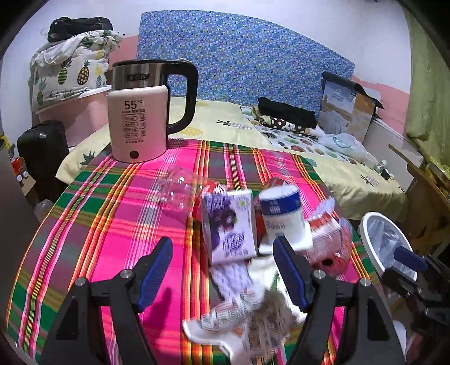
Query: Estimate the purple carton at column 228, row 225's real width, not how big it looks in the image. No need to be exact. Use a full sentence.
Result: The span of the purple carton at column 228, row 225 from edge to edge is 5 centimetres.
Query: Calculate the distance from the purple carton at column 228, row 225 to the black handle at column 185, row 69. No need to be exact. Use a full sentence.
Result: Measured in 3D, the distance from the purple carton at column 228, row 225 to the black handle at column 185, row 69 is 33 centimetres.
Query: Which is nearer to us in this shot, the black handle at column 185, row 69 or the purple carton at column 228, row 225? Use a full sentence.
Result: In this photo, of the black handle at column 185, row 69 and the purple carton at column 228, row 225, the one closer to the camera is the purple carton.
